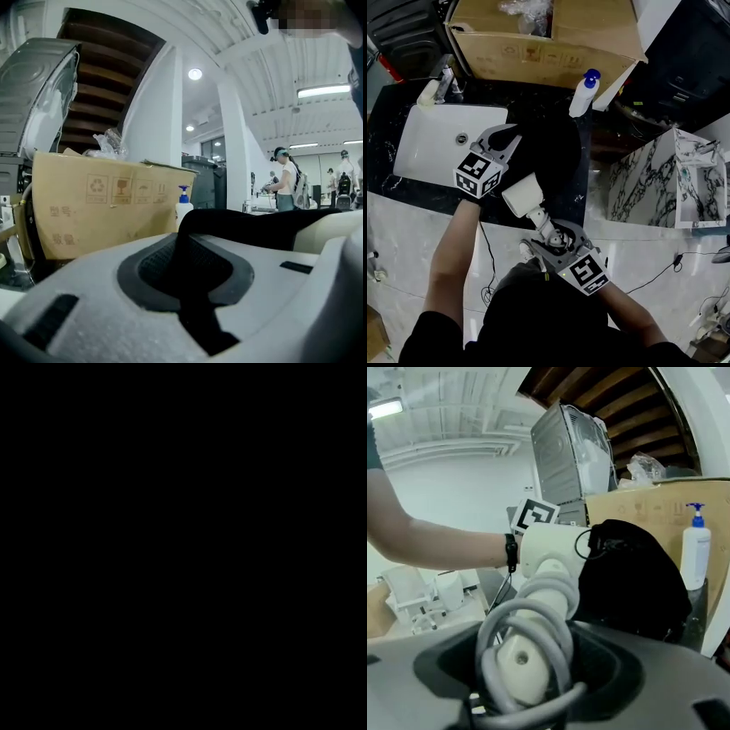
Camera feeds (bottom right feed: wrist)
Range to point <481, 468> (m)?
It's 2.18 meters away.
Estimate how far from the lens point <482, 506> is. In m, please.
About 2.26 meters from the camera.
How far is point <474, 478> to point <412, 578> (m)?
approx 2.00 meters
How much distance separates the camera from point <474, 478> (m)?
The camera is 2.14 meters from point <474, 478>.
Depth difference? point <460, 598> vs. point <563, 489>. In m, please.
0.65 meters behind.
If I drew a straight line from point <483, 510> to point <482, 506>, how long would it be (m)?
About 0.08 meters, straight-line.
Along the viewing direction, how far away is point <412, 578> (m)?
Roughly 1.06 meters.
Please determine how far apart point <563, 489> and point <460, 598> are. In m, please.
About 2.00 meters.
